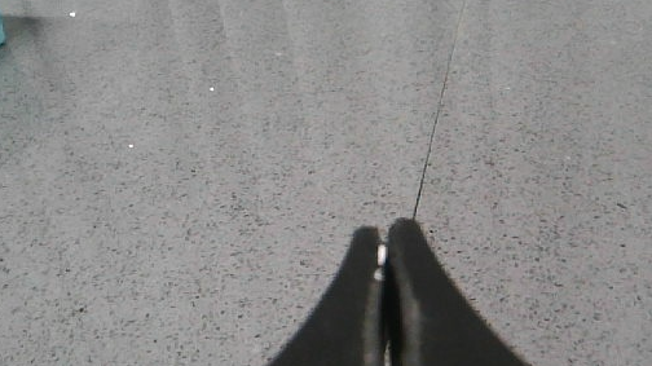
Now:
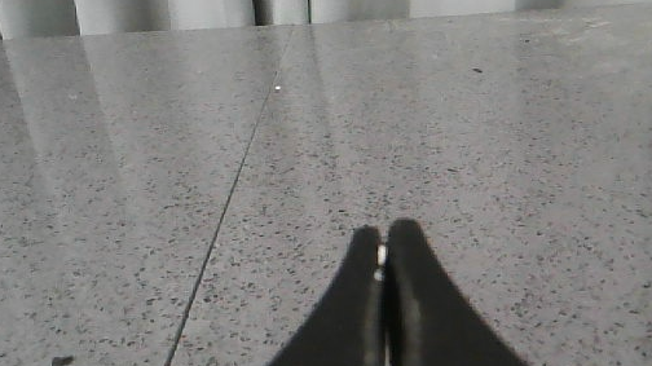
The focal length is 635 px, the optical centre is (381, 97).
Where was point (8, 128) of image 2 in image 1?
[228, 82]
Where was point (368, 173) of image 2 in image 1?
[538, 193]
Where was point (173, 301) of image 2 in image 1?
hidden
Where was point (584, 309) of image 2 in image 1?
out of view
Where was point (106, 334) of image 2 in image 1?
hidden
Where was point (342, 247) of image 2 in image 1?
[513, 278]
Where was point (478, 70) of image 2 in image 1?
out of view
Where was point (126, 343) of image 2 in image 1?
hidden
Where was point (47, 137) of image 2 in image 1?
[260, 98]
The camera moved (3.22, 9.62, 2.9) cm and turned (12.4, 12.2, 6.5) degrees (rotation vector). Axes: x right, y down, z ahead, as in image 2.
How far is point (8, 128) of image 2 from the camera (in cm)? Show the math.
In image 1: (228, 82)
Lens distortion: small
With the camera's turn undone = (228, 82) rotated by (-12.4, -12.2, -6.5) degrees = (77, 253)
Disparity in y = 253 − 128 = 125 px
Pixels from centre = 253 − 97 = 156 px
Depth = (focal length × move down − pixels from centre × move ahead) / disparity = (635 × 9.62 − 156 × 2.9) / 125 = (6108.7 − 452.4) / 125 = 5656.3 / 125 = 45.3 cm
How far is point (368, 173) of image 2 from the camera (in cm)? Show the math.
In image 1: (538, 193)
Lens distortion: small
With the camera's turn undone = (538, 193) rotated by (-12.4, -12.2, -6.5) degrees = (422, 324)
Disparity in y = 324 − 173 = 151 px
Pixels from centre = 324 − 97 = 227 px
Depth = (focal length × move down − pixels from centre × move ahead) / disparity = (635 × 9.62 − 227 × 2.9) / 151 = (6108.7 − 658.3) / 151 = 5450.4 / 151 = 36.1 cm
